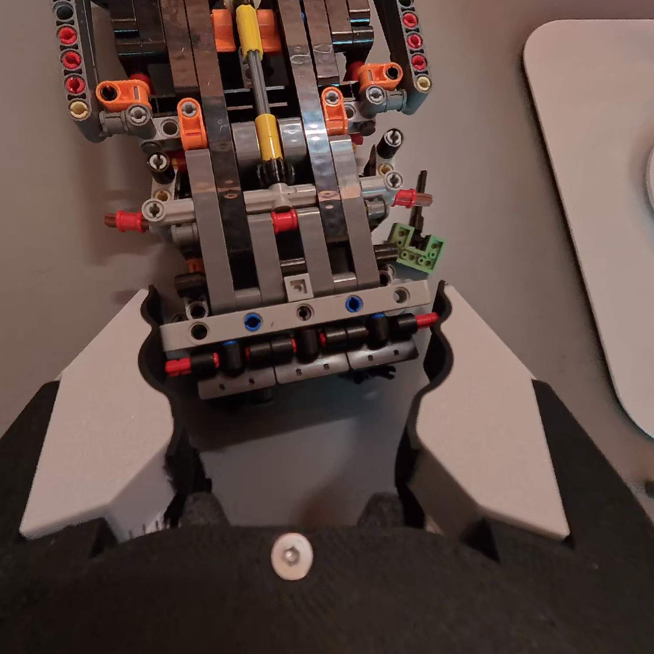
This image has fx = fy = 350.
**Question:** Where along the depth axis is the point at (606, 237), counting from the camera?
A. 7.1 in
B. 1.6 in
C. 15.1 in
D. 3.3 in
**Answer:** A.

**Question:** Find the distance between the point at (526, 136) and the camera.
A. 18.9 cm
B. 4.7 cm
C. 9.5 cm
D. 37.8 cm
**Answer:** A.

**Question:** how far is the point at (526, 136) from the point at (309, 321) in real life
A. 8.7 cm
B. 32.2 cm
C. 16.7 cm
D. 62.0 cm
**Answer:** C.

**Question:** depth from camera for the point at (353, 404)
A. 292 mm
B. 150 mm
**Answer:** B.

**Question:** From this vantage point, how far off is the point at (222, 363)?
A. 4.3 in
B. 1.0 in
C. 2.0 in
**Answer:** A.

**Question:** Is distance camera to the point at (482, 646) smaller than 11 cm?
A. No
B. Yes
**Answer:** B.

